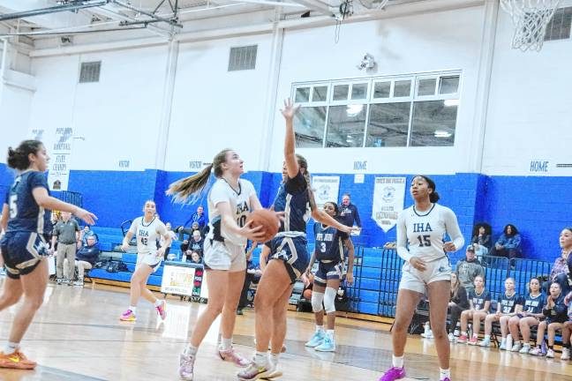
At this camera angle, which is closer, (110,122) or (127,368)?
(127,368)

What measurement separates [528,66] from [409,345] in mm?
7270

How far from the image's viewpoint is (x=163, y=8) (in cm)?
2262

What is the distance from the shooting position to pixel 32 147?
5902 millimetres

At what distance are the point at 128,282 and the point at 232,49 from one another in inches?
279

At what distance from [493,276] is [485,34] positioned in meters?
5.25

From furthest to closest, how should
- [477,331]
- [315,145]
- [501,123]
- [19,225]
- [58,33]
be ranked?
[58,33]
[315,145]
[501,123]
[477,331]
[19,225]

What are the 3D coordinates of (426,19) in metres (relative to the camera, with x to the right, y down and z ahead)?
(3.25, -3.95, 17.53)

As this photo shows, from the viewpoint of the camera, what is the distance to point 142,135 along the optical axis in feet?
75.5

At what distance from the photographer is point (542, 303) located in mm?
13016

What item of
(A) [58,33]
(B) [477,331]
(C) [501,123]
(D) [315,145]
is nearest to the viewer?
(B) [477,331]

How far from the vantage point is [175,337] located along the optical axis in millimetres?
8992

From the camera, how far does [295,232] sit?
6.21 m

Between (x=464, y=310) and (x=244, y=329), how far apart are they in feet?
15.5

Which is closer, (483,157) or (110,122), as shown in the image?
(483,157)

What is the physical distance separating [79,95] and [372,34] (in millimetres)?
11007

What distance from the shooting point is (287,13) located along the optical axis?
20.1 m

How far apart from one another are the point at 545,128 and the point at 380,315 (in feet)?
17.2

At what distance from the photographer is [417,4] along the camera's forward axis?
17.5m

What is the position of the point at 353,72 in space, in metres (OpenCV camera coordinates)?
(1.67, -2.91, 18.72)

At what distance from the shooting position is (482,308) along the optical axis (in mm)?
13844

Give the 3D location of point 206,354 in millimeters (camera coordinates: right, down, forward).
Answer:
(-783, 1632, 7520)

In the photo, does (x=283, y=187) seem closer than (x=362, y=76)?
Yes
